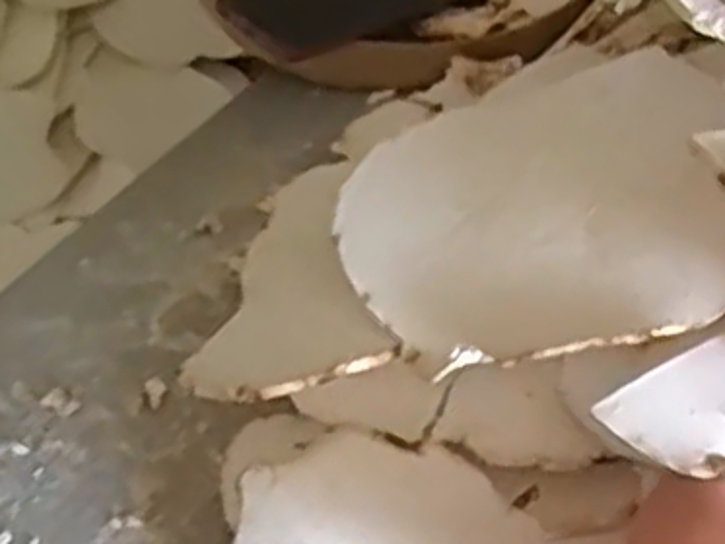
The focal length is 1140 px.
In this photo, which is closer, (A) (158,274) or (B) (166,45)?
(A) (158,274)

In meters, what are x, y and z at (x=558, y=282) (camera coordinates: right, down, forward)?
(0.074, 0.004, 0.423)

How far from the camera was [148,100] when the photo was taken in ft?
3.655

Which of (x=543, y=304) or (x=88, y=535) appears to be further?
(x=88, y=535)

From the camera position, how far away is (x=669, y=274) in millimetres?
410

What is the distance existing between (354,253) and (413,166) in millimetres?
50

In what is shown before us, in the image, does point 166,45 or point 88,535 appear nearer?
point 88,535

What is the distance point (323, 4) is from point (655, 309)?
14.59 inches

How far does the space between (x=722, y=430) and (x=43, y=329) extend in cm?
37.4

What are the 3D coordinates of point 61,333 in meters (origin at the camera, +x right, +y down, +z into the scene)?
(-0.159, 0.033, 0.626)

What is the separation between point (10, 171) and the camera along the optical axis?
1082 mm

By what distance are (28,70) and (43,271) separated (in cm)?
49.2

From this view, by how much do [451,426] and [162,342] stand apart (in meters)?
0.184

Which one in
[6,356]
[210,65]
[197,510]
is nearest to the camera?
[197,510]

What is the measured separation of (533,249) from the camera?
0.438m

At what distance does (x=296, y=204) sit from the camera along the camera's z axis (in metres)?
0.653

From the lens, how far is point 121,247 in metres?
0.657

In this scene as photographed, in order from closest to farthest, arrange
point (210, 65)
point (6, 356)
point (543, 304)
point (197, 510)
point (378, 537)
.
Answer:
point (543, 304) → point (378, 537) → point (197, 510) → point (6, 356) → point (210, 65)

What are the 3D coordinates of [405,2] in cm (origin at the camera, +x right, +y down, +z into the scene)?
(2.7, -16.7, 71.3)

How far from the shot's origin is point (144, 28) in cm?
115.5

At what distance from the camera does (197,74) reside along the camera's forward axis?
1.129 meters

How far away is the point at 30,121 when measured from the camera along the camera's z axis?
108.7cm

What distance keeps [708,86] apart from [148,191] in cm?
35.5
